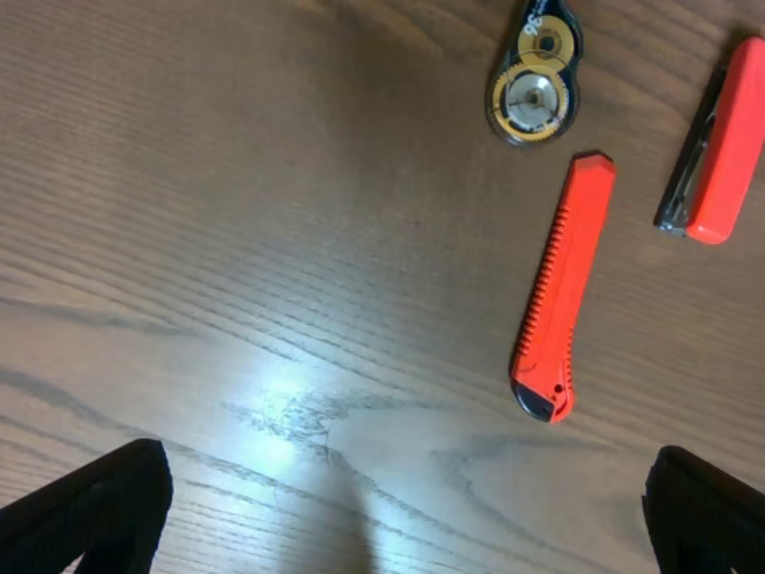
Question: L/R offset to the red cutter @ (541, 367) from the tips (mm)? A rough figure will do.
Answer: 75 mm right

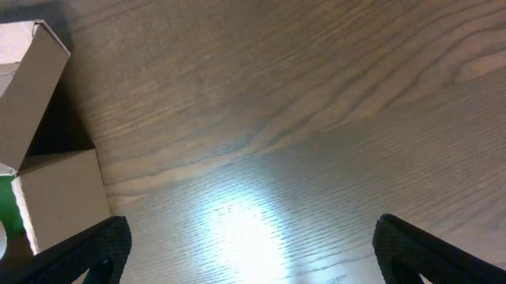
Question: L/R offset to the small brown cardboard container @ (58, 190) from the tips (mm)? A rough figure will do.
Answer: 177 mm left

